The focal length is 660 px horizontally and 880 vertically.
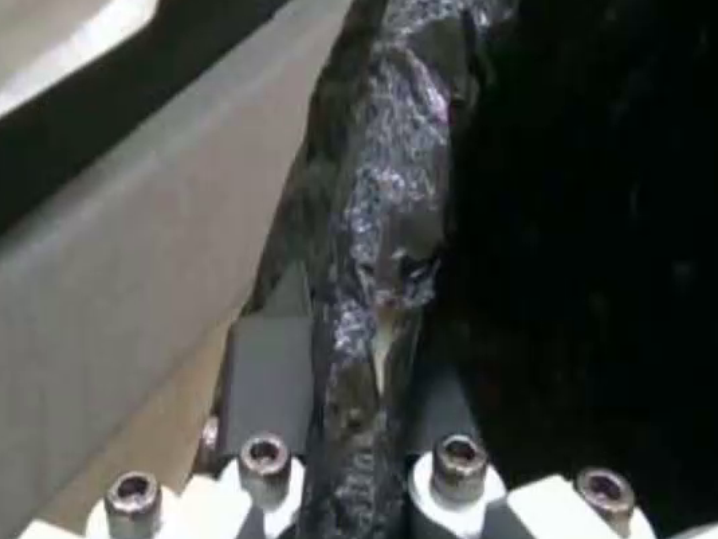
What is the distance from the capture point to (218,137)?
53.0 centimetres

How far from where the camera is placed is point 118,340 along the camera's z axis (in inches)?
18.68

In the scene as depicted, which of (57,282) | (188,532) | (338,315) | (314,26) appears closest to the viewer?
(188,532)

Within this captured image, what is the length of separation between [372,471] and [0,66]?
0.754ft

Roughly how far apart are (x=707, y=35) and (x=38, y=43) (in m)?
0.244

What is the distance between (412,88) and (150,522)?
6.6 centimetres

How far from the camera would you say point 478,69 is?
0.385 feet

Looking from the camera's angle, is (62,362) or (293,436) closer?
(293,436)

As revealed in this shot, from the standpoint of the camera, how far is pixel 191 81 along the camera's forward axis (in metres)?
0.515

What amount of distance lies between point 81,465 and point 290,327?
0.426 meters

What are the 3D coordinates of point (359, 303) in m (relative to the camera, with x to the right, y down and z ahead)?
(0.000, 0.004, 0.104)

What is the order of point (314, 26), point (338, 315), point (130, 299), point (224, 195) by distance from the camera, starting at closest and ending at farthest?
point (338, 315), point (130, 299), point (224, 195), point (314, 26)

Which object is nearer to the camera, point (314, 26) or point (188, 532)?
point (188, 532)

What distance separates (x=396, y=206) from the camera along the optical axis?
108 mm

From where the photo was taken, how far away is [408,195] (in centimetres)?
10.9

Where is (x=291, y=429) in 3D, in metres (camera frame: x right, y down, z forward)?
(-0.011, 0.019, 0.104)

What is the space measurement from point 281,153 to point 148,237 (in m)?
0.202

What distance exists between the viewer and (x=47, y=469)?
17.53 inches

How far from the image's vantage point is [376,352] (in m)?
0.102

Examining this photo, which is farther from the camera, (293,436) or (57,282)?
(57,282)

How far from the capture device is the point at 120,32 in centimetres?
33.0

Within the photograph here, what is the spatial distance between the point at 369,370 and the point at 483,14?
0.167 ft

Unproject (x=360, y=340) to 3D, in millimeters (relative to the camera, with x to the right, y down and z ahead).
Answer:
(0, 8, 102)
